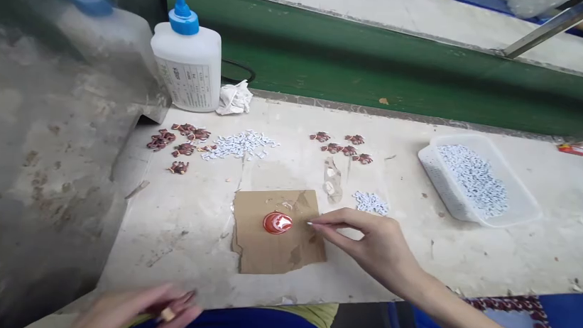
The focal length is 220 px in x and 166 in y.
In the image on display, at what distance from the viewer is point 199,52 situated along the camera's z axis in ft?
0.75

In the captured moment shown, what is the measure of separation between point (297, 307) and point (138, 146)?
476 millimetres

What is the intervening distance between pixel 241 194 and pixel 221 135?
0.13 meters

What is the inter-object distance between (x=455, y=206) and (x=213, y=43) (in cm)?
49.0

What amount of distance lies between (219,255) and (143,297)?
0.504 feet

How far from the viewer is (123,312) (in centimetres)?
12.4

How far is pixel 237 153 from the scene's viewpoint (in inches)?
13.50

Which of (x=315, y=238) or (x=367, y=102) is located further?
(x=367, y=102)

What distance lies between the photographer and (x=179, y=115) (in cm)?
34.0

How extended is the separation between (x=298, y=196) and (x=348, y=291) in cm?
17.8

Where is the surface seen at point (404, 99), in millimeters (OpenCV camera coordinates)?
(262, -201, 544)

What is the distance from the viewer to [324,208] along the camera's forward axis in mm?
352

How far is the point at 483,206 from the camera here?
0.44 m

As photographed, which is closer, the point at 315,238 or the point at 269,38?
the point at 315,238

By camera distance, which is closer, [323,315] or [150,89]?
[150,89]

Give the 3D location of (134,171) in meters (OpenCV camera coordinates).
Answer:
(-0.218, 0.013, 0.284)

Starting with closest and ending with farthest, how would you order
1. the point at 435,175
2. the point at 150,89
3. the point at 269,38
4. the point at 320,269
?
1. the point at 150,89
2. the point at 320,269
3. the point at 435,175
4. the point at 269,38

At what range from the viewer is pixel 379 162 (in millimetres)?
428

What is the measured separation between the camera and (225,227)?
0.30 m

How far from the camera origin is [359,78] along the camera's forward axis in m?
0.53

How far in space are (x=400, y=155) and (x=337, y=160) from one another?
0.454 ft

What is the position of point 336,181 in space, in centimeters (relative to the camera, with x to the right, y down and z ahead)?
(7.4, 4.0, 38.3)

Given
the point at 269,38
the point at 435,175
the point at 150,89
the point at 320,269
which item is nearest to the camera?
the point at 150,89
